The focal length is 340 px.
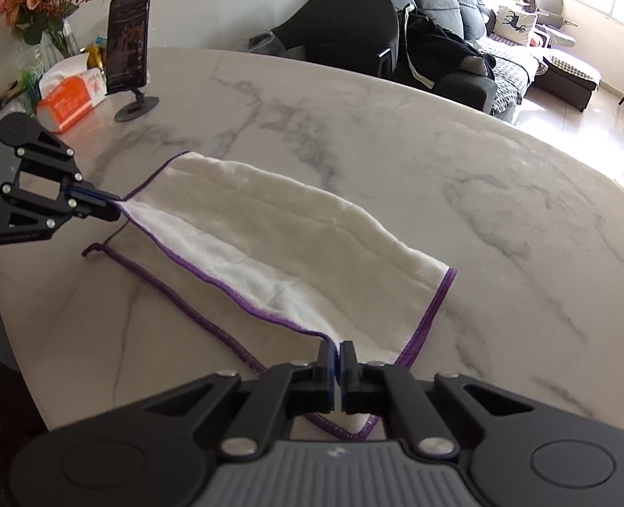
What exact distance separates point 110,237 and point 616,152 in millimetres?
3026

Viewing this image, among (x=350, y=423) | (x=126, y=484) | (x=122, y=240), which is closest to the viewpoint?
(x=126, y=484)

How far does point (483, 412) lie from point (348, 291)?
143 millimetres

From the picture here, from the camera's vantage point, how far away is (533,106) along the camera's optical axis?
6.606 feet

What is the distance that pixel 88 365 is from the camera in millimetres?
203

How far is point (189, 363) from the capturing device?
0.670 ft

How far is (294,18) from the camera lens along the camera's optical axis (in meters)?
1.049

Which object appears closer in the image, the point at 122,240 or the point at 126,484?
the point at 126,484

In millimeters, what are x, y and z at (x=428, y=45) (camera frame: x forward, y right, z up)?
(1008, 408, 770)

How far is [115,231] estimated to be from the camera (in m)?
0.289

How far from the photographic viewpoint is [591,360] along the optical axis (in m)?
0.177

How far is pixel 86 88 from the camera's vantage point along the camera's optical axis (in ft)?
1.562

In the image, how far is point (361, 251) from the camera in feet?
0.698

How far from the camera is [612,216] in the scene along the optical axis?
26.8cm

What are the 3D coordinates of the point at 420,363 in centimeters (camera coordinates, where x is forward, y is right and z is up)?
(18.5, 6.4, -6.6)

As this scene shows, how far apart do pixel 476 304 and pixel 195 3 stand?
1.146 metres

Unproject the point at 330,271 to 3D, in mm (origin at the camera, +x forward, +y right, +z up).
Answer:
(211, 11, -11)

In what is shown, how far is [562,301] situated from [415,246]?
0.134 m

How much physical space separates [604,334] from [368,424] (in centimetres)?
20.9

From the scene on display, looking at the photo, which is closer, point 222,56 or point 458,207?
point 458,207

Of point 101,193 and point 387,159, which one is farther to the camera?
point 387,159

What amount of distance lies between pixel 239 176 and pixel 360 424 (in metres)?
0.200

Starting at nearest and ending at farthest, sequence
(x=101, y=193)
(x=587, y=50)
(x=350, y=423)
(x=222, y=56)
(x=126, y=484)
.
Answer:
(x=126, y=484) < (x=350, y=423) < (x=101, y=193) < (x=222, y=56) < (x=587, y=50)
